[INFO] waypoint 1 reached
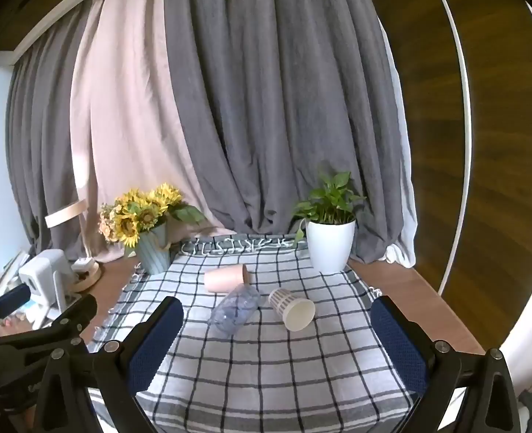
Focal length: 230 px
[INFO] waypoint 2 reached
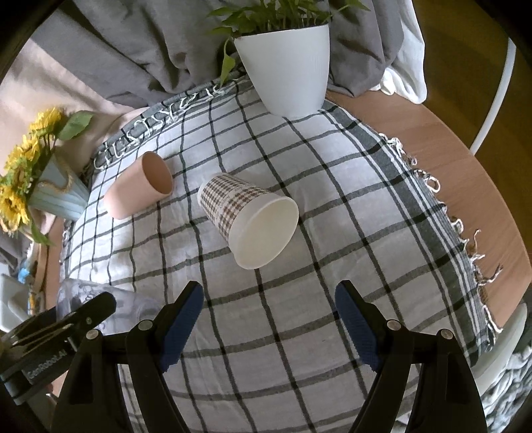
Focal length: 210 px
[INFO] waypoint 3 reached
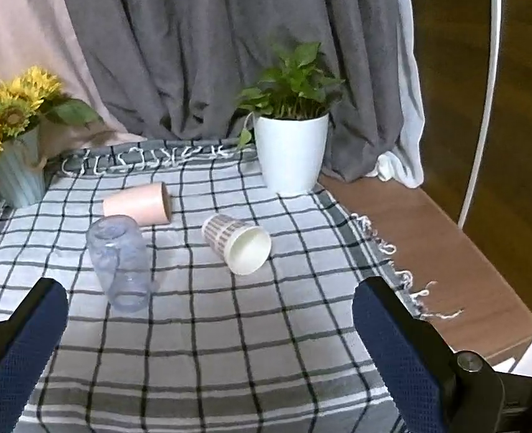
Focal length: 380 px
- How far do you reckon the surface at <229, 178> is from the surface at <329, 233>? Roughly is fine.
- Approx. 10 in.
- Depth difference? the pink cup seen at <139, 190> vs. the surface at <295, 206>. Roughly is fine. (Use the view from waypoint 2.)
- Approx. 2 in.
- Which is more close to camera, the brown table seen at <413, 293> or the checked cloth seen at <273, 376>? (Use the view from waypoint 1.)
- The checked cloth.
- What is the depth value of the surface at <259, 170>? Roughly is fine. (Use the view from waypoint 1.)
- Approx. 28 in.
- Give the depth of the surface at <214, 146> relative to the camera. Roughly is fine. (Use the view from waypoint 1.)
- Approx. 26 in.
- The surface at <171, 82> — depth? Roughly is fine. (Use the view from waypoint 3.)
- Approx. 29 in.
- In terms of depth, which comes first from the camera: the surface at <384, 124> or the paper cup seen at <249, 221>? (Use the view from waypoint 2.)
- The paper cup seen at <249, 221>.
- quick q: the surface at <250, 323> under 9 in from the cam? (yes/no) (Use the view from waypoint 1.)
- No.
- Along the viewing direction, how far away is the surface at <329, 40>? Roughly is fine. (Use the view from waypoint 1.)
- Approx. 20 in.
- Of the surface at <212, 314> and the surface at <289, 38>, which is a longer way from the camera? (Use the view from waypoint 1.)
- The surface at <289, 38>.
